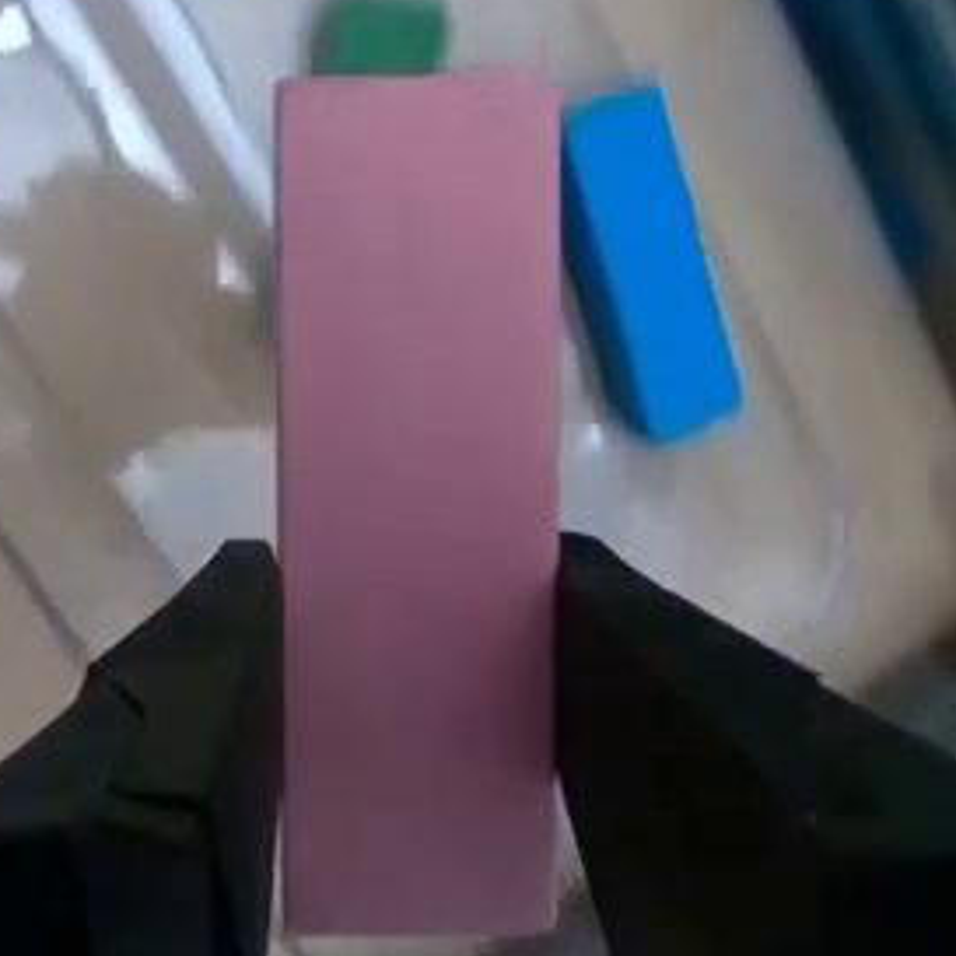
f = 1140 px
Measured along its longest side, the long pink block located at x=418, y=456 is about 72 mm.
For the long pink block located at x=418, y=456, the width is 23 mm.
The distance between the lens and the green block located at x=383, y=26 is 222 mm.
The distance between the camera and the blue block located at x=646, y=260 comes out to 241 mm.
